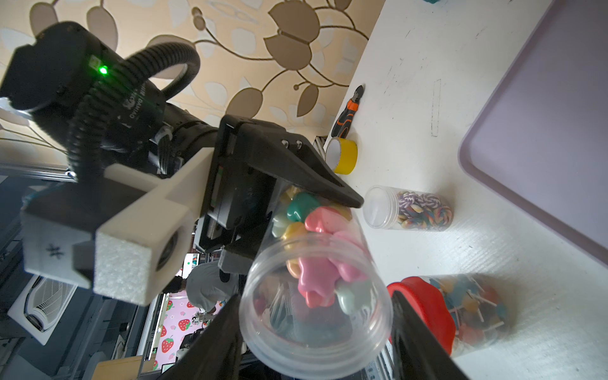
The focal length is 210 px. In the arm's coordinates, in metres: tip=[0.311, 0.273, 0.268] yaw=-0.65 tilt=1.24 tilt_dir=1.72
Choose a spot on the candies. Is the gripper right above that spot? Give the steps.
Candies: pixel (320, 279)
Going straight down, the gripper lands at: (319, 306)
Error right in the picture ≈ 0.004 m
Error up in the picture ≈ 0.011 m
Picture right, in the arm's axes = (cos(yaw), sin(yaw)) = (cos(-0.65), sin(-0.65)) = (0.796, -0.605)
Picture up, in the arm's axes = (-sin(yaw), cos(yaw)) = (0.605, 0.796)
Move = error right · picture right + error up · picture up = 0.004 · (0.796, -0.605) + 0.011 · (0.605, 0.796) = (0.010, 0.006) m
Goal = tip + move = (0.311, 0.273) + (0.010, 0.006) = (0.321, 0.279) m
Distance to move = √(0.010² + 0.006²) = 0.012 m
Lined up (within 0.02 m)? 0.012 < 0.02, so yes
